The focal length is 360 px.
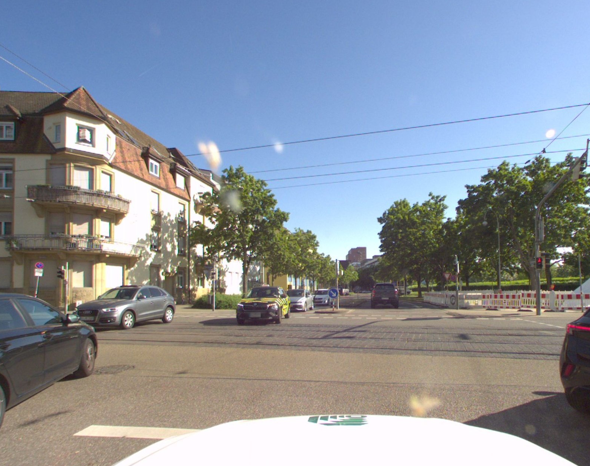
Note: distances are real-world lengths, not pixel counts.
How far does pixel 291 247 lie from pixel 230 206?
1430 centimetres

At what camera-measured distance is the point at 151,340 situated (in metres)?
10.1

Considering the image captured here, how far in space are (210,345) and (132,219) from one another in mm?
26110

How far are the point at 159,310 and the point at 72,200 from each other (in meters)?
16.1

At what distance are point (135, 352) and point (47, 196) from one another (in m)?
23.2

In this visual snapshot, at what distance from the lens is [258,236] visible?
38.7 metres

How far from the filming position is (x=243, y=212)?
3464 cm

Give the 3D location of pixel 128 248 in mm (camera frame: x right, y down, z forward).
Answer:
(-13531, 1437, 31434)

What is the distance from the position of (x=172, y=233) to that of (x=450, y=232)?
28.3 metres

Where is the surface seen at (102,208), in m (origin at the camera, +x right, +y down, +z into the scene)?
(-13.81, -1.59, 28.26)

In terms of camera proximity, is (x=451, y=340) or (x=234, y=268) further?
(x=234, y=268)

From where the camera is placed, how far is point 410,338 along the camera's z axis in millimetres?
9161

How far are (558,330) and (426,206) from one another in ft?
134

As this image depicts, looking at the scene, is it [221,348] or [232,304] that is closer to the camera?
[221,348]

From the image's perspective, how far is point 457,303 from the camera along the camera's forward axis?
81.3 ft

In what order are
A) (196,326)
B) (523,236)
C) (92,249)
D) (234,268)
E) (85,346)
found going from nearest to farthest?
(85,346) < (196,326) < (92,249) < (523,236) < (234,268)

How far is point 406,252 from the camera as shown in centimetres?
4560

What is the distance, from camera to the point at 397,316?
17285mm

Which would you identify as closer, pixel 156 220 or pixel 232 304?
pixel 232 304

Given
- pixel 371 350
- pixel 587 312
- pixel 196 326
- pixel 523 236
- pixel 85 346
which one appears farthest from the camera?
pixel 523 236

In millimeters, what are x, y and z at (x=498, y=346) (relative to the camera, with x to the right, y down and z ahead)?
(4538, 2481, 7375)

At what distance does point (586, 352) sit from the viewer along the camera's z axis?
3.13 meters

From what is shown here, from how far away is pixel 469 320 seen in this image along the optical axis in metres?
14.3
